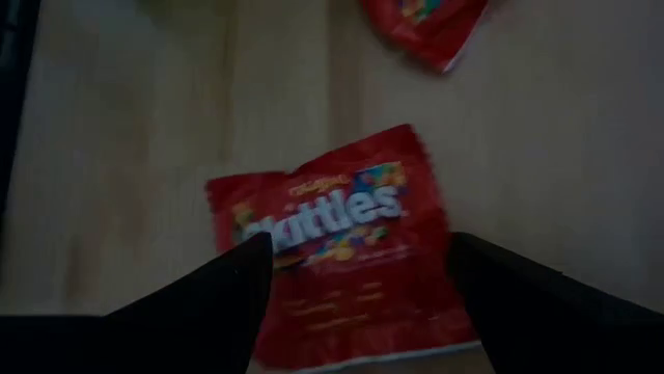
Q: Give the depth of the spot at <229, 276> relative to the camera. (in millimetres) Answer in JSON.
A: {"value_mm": 73}
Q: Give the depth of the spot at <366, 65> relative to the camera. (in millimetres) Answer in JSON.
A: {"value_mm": 130}
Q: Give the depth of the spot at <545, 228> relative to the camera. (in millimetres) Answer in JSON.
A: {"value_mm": 102}
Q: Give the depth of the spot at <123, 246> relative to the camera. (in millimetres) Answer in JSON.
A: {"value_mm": 154}
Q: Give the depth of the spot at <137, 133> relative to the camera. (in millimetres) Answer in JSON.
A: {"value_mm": 163}
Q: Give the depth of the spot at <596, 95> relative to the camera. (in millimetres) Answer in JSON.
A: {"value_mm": 103}
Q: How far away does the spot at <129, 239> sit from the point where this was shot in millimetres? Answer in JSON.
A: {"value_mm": 154}
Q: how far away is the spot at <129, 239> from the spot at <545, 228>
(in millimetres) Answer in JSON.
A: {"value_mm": 167}
